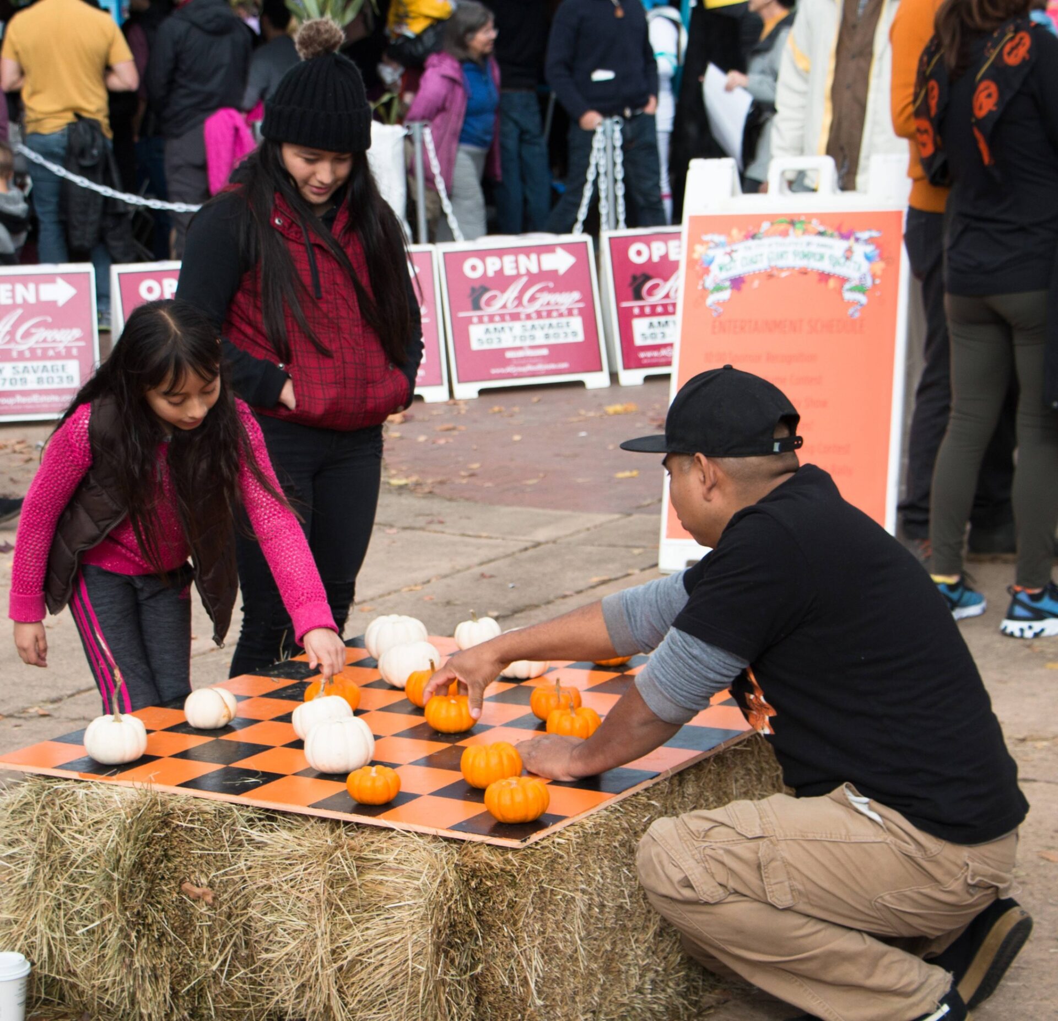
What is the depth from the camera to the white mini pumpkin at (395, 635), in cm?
404.3
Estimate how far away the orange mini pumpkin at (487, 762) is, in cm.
303.3
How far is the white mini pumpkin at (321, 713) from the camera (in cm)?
328.1
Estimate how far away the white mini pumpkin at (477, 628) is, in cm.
404.7
